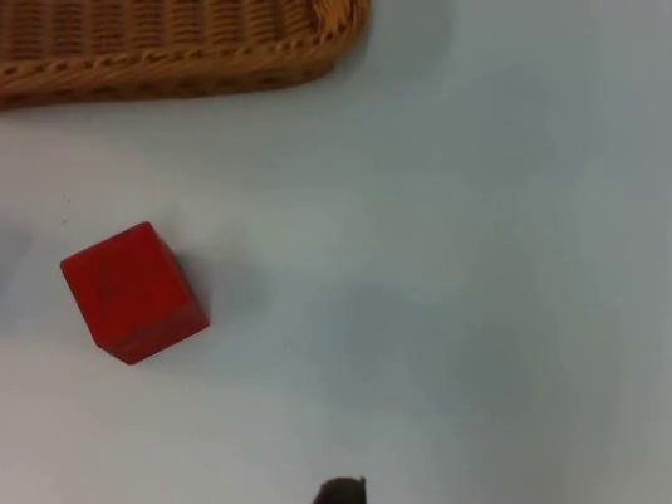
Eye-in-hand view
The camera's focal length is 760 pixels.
The red cube is roughly 53 millimetres across.
Relative to the camera, the red cube sits at a depth of 383 millimetres.
